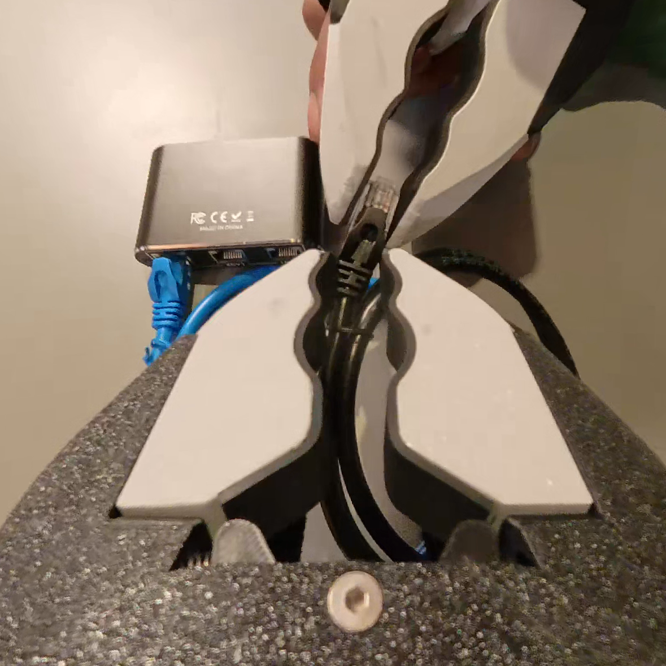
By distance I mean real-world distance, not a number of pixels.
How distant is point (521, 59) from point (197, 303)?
0.496 ft

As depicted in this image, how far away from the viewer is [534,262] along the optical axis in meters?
0.209

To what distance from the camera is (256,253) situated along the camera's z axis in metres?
0.184

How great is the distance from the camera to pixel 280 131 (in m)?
0.226

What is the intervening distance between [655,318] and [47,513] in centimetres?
23.5

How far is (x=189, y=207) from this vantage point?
0.184 m

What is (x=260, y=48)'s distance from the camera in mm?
241

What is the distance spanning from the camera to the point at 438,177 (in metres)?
0.132

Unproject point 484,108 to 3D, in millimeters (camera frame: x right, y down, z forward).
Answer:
(46, -69, 129)

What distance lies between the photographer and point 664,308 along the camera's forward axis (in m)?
0.204

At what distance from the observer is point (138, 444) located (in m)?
0.075

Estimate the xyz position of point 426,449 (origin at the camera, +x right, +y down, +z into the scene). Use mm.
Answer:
(15, 17, 72)

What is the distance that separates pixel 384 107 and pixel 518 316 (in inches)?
4.64

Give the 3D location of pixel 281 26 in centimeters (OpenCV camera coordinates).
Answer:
(-2.9, -17.8, 24.7)

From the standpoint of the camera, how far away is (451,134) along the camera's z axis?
130 mm
